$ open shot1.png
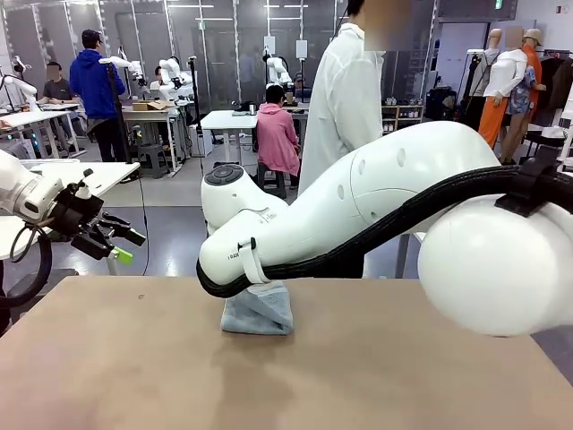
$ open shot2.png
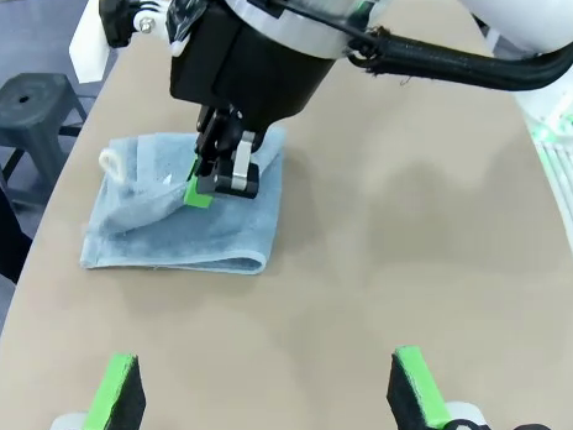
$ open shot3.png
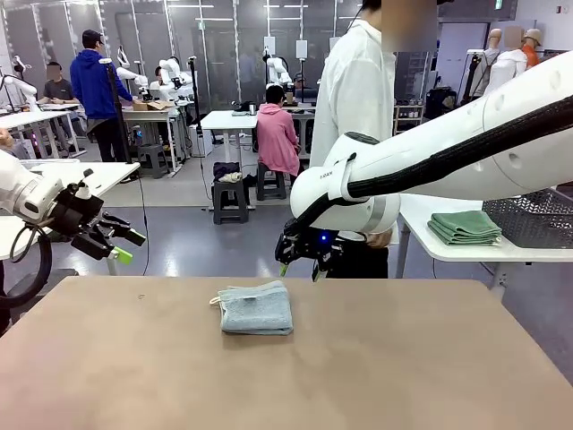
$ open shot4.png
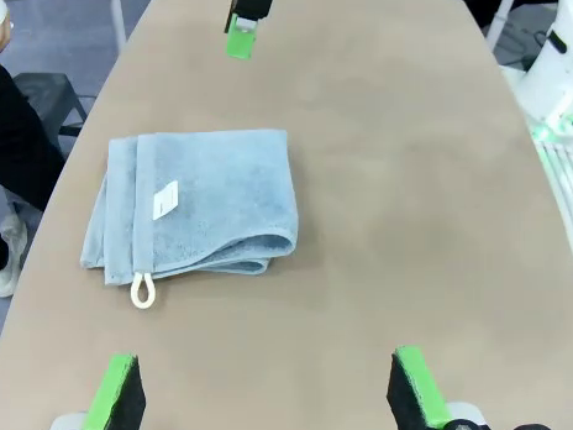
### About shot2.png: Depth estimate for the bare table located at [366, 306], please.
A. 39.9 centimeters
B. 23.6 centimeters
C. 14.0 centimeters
A

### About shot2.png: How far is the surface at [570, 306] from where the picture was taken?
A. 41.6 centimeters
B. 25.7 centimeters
A

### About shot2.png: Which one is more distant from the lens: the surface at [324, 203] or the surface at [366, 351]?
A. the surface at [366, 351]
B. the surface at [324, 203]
B

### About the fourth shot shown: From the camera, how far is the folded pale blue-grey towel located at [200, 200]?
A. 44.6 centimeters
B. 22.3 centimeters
A

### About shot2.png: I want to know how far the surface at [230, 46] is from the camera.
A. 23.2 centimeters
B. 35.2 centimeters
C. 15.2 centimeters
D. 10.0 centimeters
A

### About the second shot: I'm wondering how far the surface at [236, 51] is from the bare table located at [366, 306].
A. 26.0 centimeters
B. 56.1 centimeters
A

